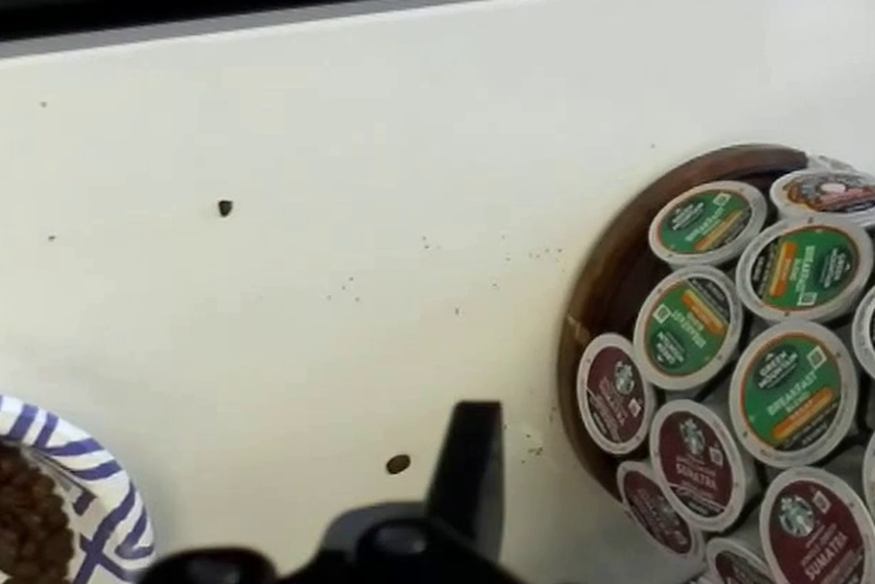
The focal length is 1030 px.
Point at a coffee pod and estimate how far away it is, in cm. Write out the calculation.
Position in the image: (693, 320)
Edge pixels: (638, 360), (734, 300)
Size in pixels = √((734 - 638)² + (360 - 300)²) = 113 px
Physical size ≈ 4.6 cm
Depth = focal length · physical size / size in pixels = 1030 · 4.6 / 113 = 41.9 cm
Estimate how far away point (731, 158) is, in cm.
46.7
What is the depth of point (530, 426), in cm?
48.4
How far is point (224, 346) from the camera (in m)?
0.399
